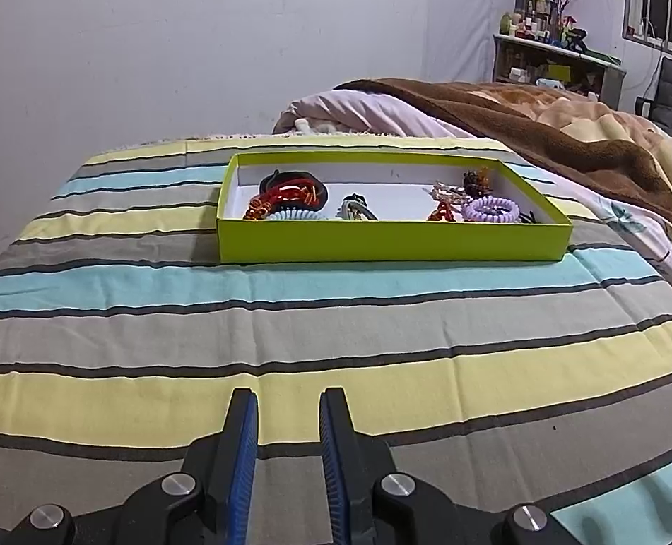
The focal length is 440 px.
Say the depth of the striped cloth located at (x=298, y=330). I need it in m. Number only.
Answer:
0.25
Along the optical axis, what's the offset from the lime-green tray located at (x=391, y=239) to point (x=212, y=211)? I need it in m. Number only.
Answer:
0.07
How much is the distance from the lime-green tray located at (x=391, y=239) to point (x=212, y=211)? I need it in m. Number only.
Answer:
0.17
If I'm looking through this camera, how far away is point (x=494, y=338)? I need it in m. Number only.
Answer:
0.25
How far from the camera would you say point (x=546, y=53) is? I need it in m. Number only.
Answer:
2.17
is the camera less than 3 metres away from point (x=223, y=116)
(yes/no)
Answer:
yes
